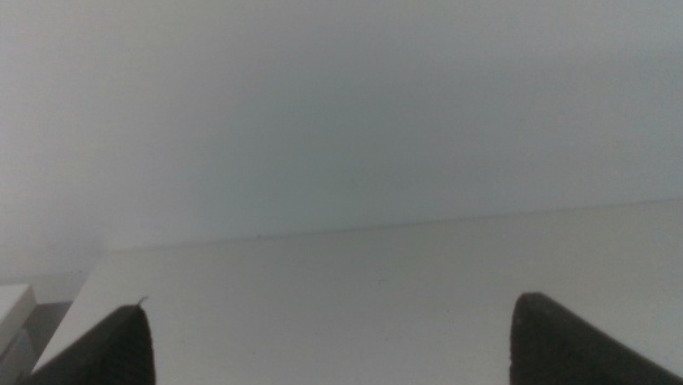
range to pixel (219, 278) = 583 millimetres
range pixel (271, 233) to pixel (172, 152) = 141 millimetres
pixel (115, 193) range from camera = 632 millimetres
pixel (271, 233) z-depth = 666 millimetres
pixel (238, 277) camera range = 584 millimetres
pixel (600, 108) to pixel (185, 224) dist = 468 millimetres
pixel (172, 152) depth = 619 millimetres
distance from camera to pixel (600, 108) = 643 millimetres
